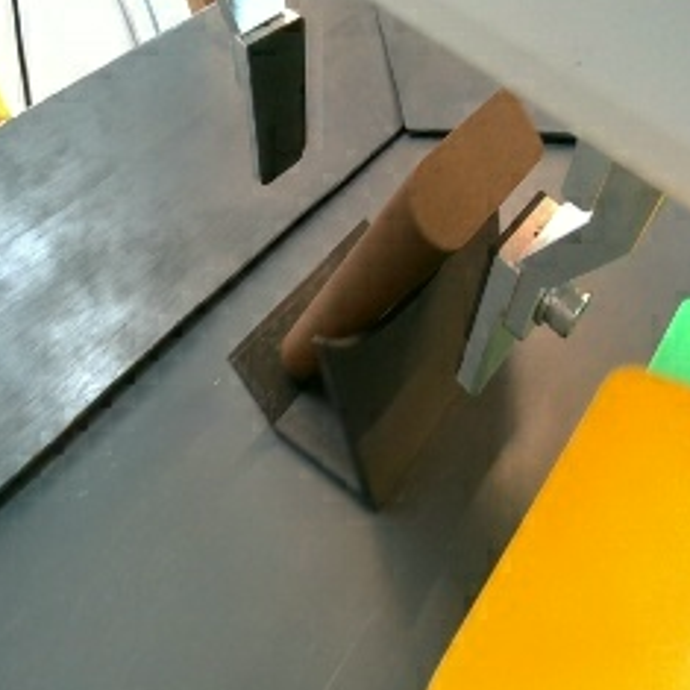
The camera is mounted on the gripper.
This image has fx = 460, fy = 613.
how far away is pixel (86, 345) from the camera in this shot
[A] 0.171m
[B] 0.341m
[B] 0.341m
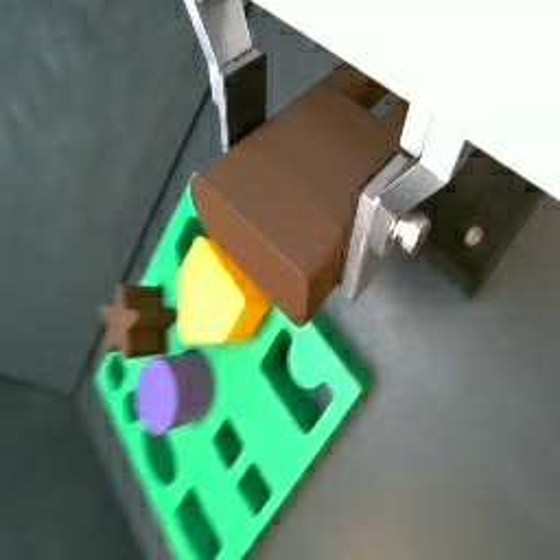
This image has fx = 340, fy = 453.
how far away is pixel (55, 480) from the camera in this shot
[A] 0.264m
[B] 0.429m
[B] 0.429m
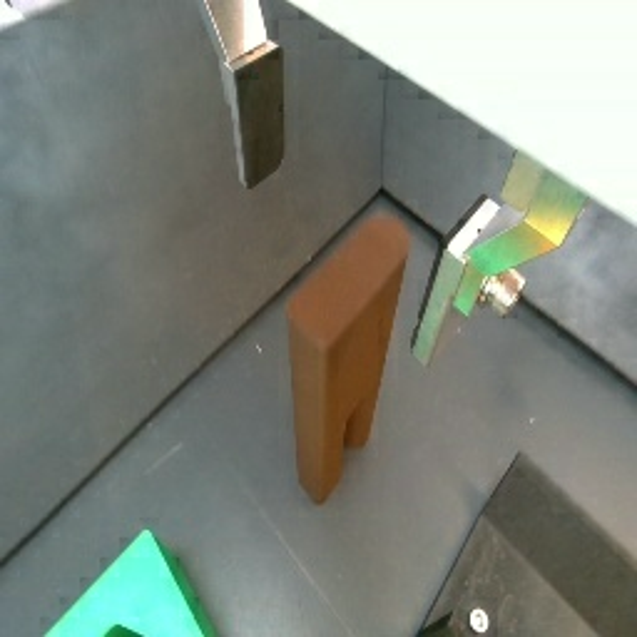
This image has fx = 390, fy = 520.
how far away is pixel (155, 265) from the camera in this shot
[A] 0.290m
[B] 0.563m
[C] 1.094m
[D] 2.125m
[A] 0.290m
